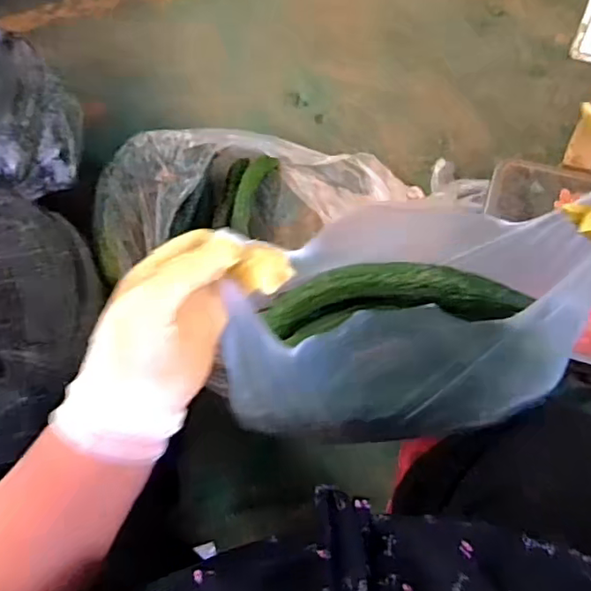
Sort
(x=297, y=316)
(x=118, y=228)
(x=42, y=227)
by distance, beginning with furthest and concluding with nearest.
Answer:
(x=118, y=228) > (x=42, y=227) > (x=297, y=316)

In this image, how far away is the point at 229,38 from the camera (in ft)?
4.19

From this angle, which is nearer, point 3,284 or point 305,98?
point 3,284

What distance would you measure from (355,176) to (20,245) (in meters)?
0.60

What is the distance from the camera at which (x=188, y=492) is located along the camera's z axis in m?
0.86

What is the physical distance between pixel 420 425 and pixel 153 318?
0.34 m

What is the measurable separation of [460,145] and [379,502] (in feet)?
2.29

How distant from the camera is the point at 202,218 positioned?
1070 millimetres

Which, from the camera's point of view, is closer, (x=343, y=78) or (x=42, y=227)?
(x=42, y=227)

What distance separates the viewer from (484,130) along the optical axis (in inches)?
43.70

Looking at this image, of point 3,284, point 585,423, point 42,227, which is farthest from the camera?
point 42,227

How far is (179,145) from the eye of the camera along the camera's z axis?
937 mm

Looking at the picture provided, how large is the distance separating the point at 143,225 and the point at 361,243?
16.69 inches

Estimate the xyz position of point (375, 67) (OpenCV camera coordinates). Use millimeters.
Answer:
(172, -489, 1197)

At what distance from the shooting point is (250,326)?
42.3 cm

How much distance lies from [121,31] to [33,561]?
123.7 centimetres

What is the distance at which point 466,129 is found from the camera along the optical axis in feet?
3.65

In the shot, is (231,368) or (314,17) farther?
(314,17)

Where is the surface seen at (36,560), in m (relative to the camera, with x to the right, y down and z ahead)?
(-0.145, 0.149, 0.315)

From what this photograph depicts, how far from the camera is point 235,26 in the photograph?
128.2 centimetres

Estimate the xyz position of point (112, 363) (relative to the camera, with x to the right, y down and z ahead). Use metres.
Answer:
(-0.097, 0.036, 0.298)

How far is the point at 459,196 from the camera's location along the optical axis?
1.04 m

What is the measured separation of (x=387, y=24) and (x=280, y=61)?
24.4 cm
